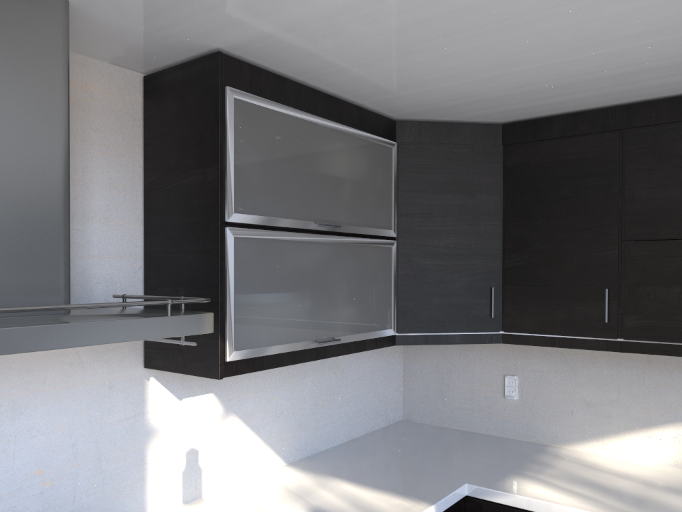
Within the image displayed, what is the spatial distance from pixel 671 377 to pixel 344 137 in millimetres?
1607

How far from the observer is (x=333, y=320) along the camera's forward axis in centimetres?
204

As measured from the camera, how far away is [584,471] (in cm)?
229

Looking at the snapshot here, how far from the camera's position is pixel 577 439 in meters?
2.57

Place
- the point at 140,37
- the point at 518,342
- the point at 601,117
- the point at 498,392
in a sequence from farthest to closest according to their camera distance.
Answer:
the point at 498,392 → the point at 518,342 → the point at 601,117 → the point at 140,37

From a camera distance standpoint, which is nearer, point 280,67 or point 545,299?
point 280,67

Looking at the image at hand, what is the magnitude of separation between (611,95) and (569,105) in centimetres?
16

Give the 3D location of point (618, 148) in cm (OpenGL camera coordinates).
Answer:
(102, 43, -218)

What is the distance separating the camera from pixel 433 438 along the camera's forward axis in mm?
2752

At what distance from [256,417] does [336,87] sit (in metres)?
1.24

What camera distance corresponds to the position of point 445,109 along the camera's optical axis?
2252 millimetres

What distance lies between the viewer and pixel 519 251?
240 cm

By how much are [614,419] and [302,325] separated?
147 centimetres

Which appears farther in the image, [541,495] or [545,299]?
[545,299]

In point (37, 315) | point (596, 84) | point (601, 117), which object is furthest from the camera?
point (601, 117)

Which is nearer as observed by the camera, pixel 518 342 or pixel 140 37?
pixel 140 37

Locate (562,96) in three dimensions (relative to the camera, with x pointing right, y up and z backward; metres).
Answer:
(0.78, 0.60, -2.09)

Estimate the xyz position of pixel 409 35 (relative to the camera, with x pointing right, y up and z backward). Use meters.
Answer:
(0.18, 0.61, -1.56)

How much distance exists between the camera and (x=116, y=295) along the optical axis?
1660 millimetres

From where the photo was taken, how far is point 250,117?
1.73 m

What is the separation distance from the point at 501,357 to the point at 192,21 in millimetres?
2017

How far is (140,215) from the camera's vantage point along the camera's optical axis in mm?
1841

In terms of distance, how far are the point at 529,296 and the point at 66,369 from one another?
66.5 inches
